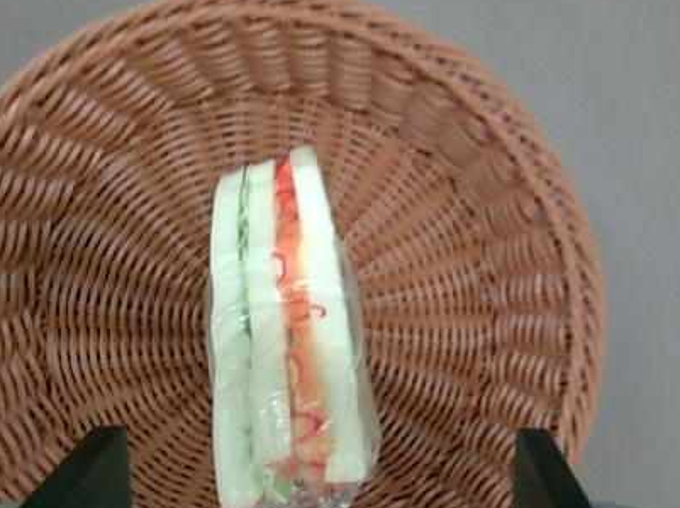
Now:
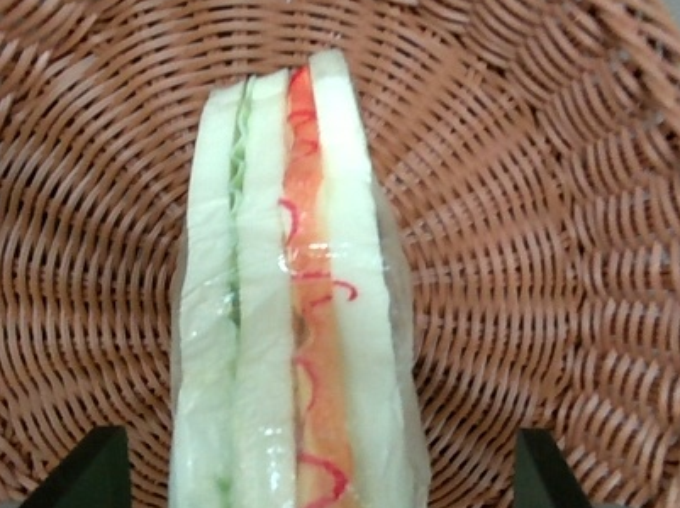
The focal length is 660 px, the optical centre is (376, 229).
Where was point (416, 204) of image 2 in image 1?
[369, 250]
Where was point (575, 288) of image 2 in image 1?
[489, 307]
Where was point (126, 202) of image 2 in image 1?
[159, 256]
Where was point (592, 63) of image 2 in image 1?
[484, 150]
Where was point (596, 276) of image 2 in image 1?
[502, 298]
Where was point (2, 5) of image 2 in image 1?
[74, 123]
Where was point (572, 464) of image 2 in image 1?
[492, 437]
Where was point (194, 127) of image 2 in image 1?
[208, 202]
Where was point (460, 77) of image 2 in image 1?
[397, 158]
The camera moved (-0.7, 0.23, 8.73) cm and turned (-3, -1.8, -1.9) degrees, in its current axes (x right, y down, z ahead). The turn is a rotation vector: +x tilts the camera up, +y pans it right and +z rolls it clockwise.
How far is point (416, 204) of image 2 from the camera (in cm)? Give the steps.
Same point in image 1: (369, 250)
Lens distortion: small
With the camera's turn undone = (369, 250) rotated by (3, 1.8, 1.9) degrees = (390, 216)
Disparity in x = 390 - 416 = -26 px
Pixels from centre = 390 - 376 = 14 px
Depth = (focal length * move right - pixels from centre * move ahead) / disparity = (660 * (-0.7) - 14 * 8.73) / (-26) = (-462 - 122.22) / (-26) = -584.22 / (-26) = 22.5 cm
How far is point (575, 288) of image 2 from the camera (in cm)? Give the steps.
Same point in image 1: (489, 307)
Lens distortion: small
With the camera's turn undone = (489, 307) rotated by (3, 1.8, 1.9) degrees = (508, 277)
Disparity in x = 508 - 575 = -67 px
Pixels from centre = 508 - 376 = 132 px
Depth = (focal length * move right - pixels from centre * move ahead) / disparity = (660 * (-0.7) - 132 * 8.73) / (-67) = (-462 - 1152.36) / (-67) = -1614.36 / (-67) = 24.1 cm
